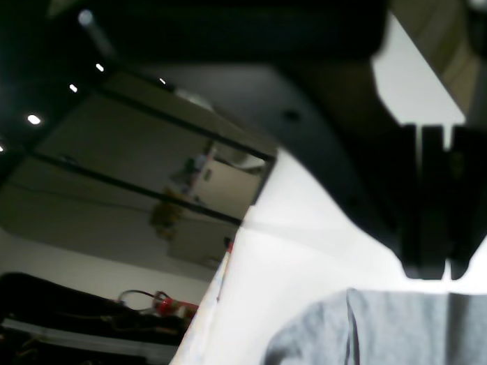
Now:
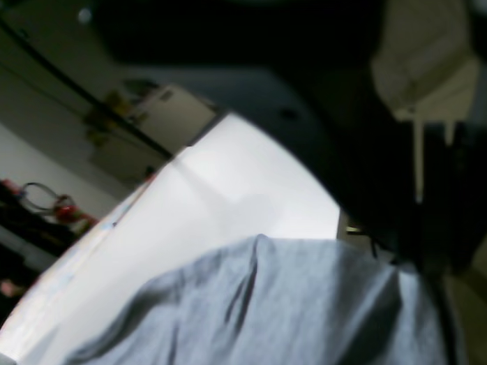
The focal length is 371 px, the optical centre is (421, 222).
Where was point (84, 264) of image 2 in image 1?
[207, 344]
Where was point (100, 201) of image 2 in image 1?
[191, 287]
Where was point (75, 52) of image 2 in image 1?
[117, 165]
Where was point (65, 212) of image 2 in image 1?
[165, 306]
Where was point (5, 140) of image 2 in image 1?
[87, 264]
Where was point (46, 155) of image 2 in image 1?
[129, 263]
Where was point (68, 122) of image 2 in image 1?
[136, 228]
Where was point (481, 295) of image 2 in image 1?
out of view
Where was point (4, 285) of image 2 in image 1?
out of view
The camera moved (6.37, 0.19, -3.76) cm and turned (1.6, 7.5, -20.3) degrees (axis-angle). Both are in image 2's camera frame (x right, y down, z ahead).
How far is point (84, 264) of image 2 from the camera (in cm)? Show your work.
In image 1: (207, 344)
Lens distortion: too large to triangulate
Estimated depth ≈ 78.0 cm
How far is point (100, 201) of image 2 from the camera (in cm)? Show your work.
In image 1: (191, 287)
Lens distortion: too large to triangulate
Estimated depth ≈ 268.6 cm
